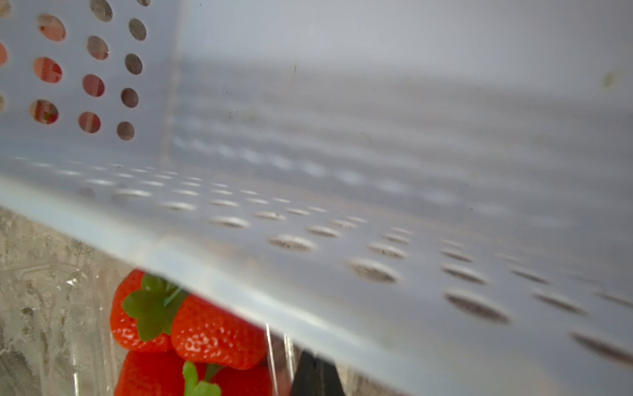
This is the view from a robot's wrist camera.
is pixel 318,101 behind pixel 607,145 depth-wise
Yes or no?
Yes
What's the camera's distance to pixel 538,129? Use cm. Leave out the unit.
9.1
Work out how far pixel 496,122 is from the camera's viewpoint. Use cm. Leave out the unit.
9.6
